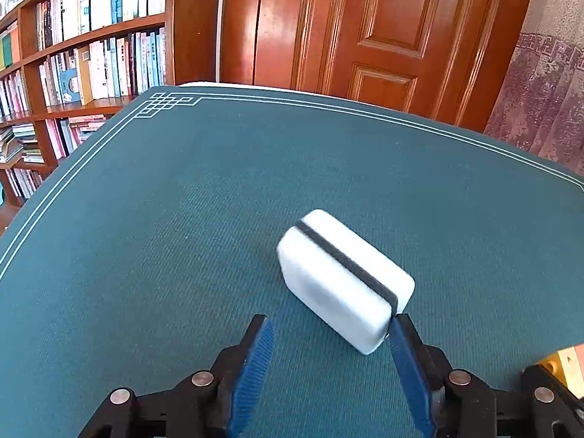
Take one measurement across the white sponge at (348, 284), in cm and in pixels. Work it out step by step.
Real size ≈ 5.8 cm
Edges: (285, 234), (391, 318)
Size in pixels = √((391 - 285)² + (318 - 234)²) = 135 px
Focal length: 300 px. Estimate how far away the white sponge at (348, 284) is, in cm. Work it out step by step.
Distance = focal length × real size / size in pixels = 300 × 5.8 / 135 = 12.9 cm
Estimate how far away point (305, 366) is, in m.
0.14
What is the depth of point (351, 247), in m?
0.13
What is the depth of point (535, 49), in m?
0.43
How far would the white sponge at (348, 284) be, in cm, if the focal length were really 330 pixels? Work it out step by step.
Distance = focal length × real size / size in pixels = 330 × 5.8 / 135 = 14.2 cm
